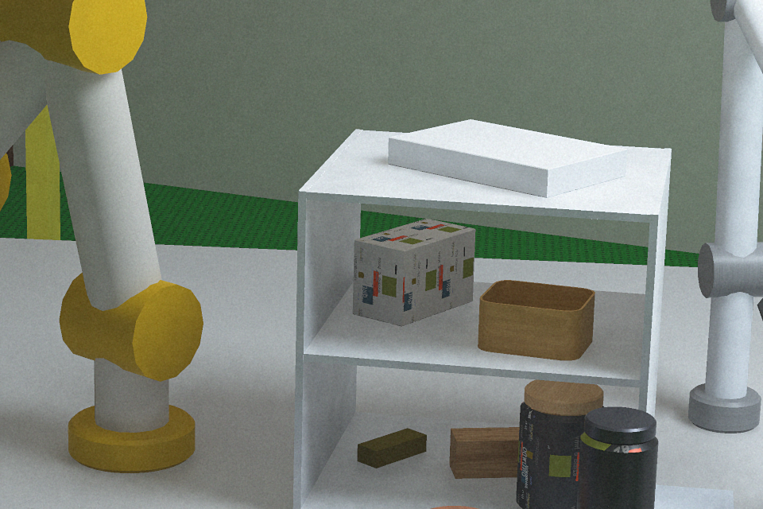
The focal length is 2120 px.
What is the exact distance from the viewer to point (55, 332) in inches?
101.71

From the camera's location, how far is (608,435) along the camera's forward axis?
185.2 cm

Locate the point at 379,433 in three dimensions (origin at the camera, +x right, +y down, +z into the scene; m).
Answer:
(-0.002, 0.189, 2.246)

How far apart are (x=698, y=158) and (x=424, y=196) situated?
3516 millimetres

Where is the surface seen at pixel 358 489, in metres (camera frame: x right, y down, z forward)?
(-0.022, 0.231, 2.088)

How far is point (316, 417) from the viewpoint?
2083mm

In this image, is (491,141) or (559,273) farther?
(559,273)

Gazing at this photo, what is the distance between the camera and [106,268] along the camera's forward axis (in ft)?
6.86

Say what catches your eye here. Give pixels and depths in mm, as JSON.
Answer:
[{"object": "box", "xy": [413, 271], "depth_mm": 2084}, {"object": "jar", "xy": [552, 442], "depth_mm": 1997}]

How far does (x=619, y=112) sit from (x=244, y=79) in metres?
1.07

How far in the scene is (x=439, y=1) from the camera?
5.55 metres

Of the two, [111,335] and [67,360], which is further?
[67,360]

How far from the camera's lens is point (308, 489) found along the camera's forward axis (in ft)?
6.79

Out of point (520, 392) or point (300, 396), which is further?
point (520, 392)

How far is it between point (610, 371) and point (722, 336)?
354 millimetres

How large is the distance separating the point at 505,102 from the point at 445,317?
3464 mm

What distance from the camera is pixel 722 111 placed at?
2249mm

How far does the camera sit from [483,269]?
9.568 feet
